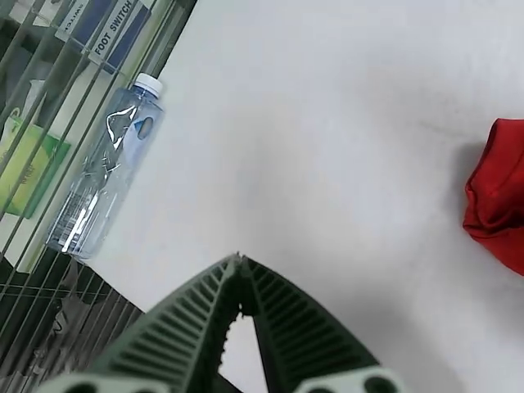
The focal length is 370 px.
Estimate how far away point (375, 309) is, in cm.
28.6
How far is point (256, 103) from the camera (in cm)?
40.8
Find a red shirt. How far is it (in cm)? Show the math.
Location: (499, 197)
Edge pixels: (493, 124), (493, 254)
Size in the image = 254 − 124 = 130 px
Actual size ≈ 8.8 cm
Distance = focal length × actual size / size in the image = 370 × 8.8 / 130 = 25.0 cm
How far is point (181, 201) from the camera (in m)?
0.419
